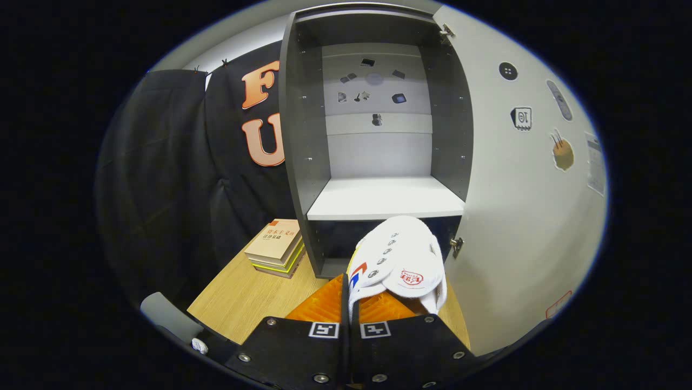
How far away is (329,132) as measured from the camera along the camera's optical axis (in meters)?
0.538

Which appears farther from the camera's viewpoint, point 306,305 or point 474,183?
point 474,183

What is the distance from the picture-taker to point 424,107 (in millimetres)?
465

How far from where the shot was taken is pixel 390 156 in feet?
1.819

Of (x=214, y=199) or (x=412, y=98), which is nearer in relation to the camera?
(x=412, y=98)

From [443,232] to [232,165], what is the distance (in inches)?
37.83

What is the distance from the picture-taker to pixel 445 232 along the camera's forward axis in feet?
1.390

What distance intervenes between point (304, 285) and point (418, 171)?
0.562 meters

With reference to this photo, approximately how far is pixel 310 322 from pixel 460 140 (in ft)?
1.443

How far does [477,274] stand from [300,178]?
427 mm

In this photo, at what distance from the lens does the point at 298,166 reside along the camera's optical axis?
0.318m

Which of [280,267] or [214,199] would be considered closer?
[280,267]

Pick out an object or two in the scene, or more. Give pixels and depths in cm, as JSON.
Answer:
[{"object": "shoe cabinet", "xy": [303, 162], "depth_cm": 34.0}, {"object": "smooth white shelf", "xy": [386, 197], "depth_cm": 39.7}, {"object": "table", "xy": [243, 298], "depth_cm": 40.4}]

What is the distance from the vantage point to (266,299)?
1.356ft

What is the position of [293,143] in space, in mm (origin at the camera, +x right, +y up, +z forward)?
(-103, 121, 294)

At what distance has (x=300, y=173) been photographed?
13.00 inches

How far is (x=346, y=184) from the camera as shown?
0.510 m

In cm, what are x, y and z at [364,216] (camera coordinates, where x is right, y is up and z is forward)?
(2.5, -3.0, 32.8)
